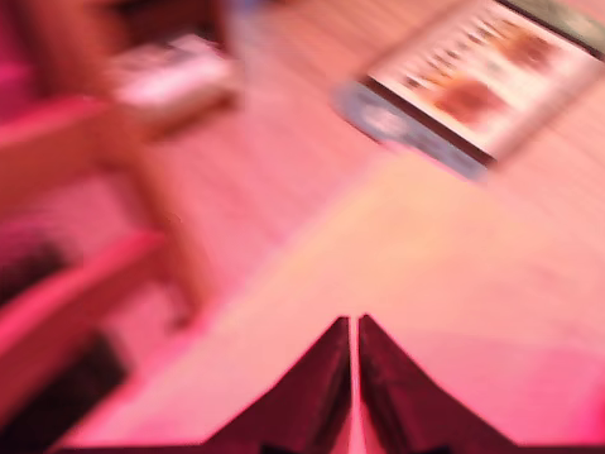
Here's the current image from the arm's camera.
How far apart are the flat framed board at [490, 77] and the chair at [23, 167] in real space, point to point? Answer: Measured in 3D, the distance from the flat framed board at [490, 77] to the chair at [23, 167] is 1.38 meters.
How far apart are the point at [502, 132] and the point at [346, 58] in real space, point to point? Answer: Measured in 3D, the distance from the point at [502, 132] to the point at [346, 58] is 0.46 meters.
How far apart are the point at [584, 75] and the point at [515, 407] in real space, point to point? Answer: Measured in 3D, the distance from the point at [584, 75] to the point at [515, 407] is 1.51 meters.
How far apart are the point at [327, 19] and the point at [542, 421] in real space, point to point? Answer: Measured in 3D, the distance from the point at [327, 19] to the point at [542, 421] is 1.53 meters.
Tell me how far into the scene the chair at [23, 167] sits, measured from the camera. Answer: In camera coordinates, the chair at [23, 167] has a depth of 0.36 meters.
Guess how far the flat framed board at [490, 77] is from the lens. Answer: The distance between the lens and the flat framed board at [490, 77] is 1.51 meters.
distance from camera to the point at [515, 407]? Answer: The point at [515, 407] is at a depth of 0.28 meters.
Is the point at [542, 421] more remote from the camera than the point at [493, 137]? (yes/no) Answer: No
